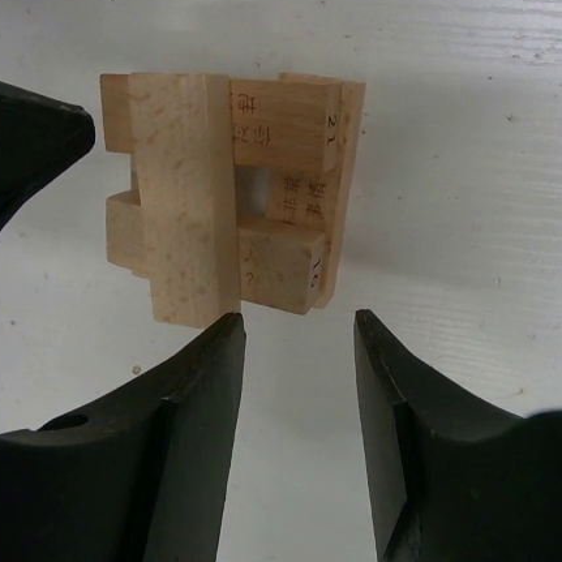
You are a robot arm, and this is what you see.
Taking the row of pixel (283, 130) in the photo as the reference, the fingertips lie below it.
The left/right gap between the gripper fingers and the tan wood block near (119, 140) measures 5.7 centimeters left.
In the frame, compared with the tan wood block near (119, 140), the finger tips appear lower.
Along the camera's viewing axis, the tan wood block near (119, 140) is 16.3 centimeters out.
